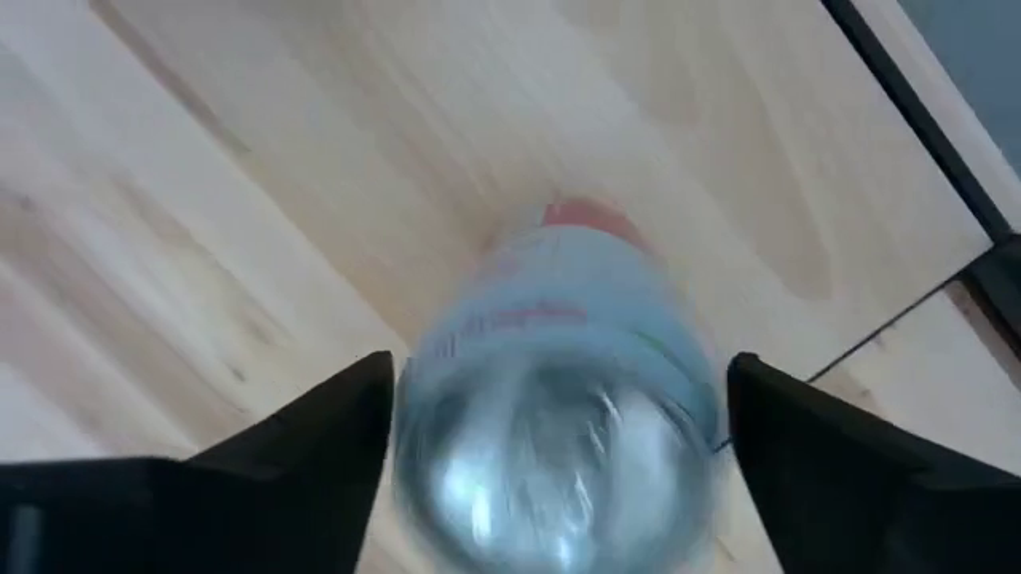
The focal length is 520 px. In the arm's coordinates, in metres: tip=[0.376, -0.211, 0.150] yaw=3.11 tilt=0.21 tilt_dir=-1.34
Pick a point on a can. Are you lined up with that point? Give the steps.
Can: at (557, 405)
Going straight down, the gripper lands at: (565, 376)
Gap right in the picture ≈ -0.002 m
Gap up in the picture ≈ -0.001 m
Picture right, in the arm's axes = (cos(yaw), sin(yaw)) = (cos(3.11), sin(3.11)) = (-1.000, 0.032)
Picture up, in the arm's axes = (-sin(yaw), cos(yaw)) = (-0.032, -1.000)
Move = gap right × picture right + gap up × picture up = -0.002 × (-1.000, 0.032) + (-0.001) × (-0.032, -1.000) = (0.002, 0.001) m
Target = tip + move = (0.376, -0.211) + (0.002, 0.001) = (0.378, -0.210) m
Distance to move = √(0.002² + 0.001²) = 0.002 m
Lined up (within 0.02 m)? 0.002 < 0.02, so yes
